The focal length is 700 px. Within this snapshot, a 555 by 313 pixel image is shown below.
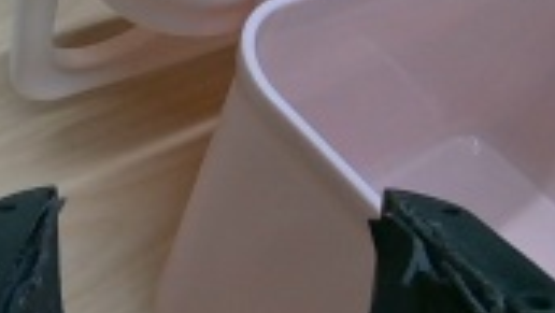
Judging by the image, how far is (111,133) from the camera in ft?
0.97

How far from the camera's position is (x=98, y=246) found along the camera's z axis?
257mm

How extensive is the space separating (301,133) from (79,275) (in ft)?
0.45

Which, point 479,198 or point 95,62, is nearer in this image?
point 95,62

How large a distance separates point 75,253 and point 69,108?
7.4 centimetres

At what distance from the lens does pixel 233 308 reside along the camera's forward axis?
19.2cm

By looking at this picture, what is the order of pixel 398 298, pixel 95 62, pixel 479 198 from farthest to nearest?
pixel 479 198, pixel 95 62, pixel 398 298

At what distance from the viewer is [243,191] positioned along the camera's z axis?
6.65 inches

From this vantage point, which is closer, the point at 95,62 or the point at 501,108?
the point at 95,62

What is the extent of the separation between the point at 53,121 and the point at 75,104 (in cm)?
1.4

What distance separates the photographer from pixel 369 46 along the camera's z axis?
0.23 meters

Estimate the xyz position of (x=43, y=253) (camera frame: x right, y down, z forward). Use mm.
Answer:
(-30, 12, 85)

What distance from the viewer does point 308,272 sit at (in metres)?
0.16

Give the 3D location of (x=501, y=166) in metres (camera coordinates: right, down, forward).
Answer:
(0.104, 0.006, 0.356)

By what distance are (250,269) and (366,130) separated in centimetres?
11.8

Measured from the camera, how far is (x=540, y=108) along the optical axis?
33.7 centimetres

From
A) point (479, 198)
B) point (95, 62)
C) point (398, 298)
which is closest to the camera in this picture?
point (398, 298)

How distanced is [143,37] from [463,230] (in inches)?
8.51

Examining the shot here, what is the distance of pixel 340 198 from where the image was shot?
5.67 inches

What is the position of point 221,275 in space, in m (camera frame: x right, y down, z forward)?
(-0.016, 0.033, 0.191)

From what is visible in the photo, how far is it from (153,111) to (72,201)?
64mm

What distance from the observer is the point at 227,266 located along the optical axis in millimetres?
187
